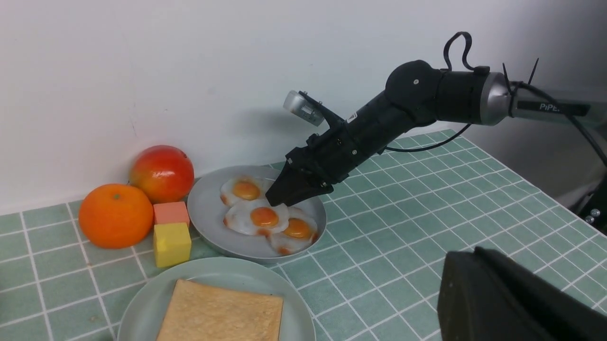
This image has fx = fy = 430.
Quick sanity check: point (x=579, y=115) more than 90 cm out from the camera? No.
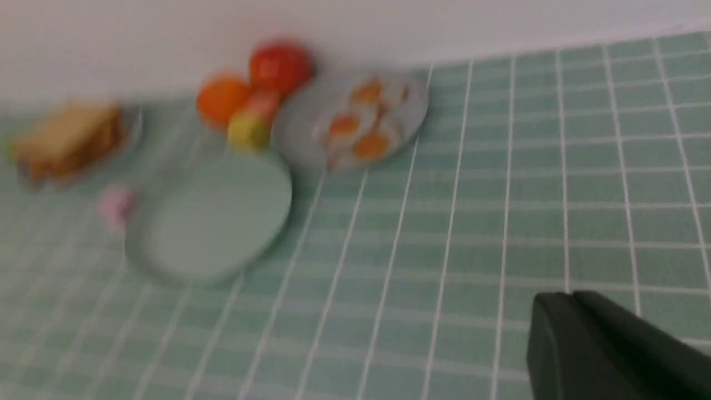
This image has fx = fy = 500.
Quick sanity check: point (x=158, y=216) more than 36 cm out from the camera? Yes.
